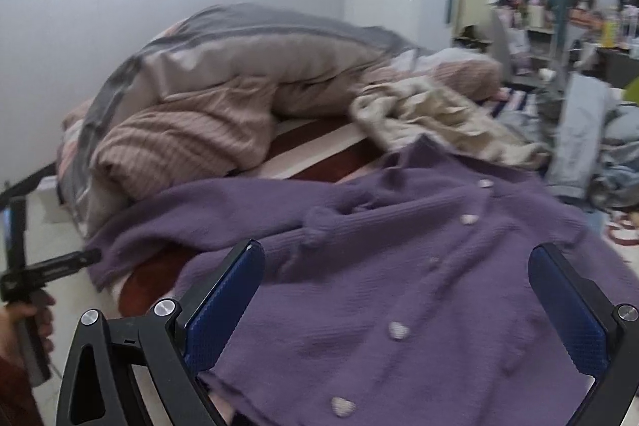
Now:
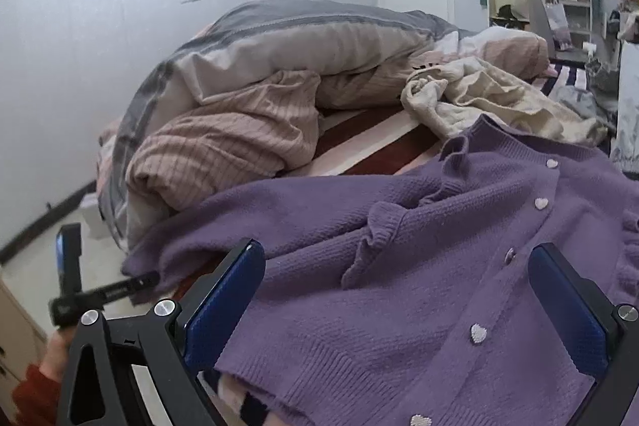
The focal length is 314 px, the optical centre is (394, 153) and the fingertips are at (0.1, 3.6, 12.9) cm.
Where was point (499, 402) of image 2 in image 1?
[416, 393]
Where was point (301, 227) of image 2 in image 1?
[246, 224]
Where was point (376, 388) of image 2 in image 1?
[304, 372]
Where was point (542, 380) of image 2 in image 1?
[457, 377]
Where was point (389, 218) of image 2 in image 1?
[324, 221]
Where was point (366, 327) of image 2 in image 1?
[297, 317]
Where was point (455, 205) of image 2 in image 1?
[387, 214]
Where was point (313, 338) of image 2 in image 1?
[250, 324]
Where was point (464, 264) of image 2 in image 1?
[391, 268]
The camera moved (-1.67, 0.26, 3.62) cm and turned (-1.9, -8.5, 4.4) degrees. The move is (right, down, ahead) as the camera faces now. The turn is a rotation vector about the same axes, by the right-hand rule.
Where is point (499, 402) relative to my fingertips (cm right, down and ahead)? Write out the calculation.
Same point in image 1: (416, 393)
Lens distortion: too large to triangulate
Depth by eye ~ 17.9 cm
Right of the camera ~ 8.4 cm
Down from the camera ~ 19.7 cm
Offset = (right, down, depth) - fingertips = (8.4, 19.7, 17.9) - (0.1, 3.6, 12.9) = (8.3, 16.1, 5.0) cm
Between the fingers? no
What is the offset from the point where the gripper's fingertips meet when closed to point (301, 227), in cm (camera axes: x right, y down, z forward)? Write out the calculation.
Same point in image 1: (246, 224)
Lens distortion: too large to triangulate
Depth by eye ~ 36.1 cm
Right of the camera ~ -11.2 cm
Down from the camera ~ 9.0 cm
Offset = (right, down, depth) - fingertips = (-11.2, 9.0, 36.1) - (0.1, 3.6, 12.9) = (-11.3, 5.4, 23.2) cm
Between the fingers? no
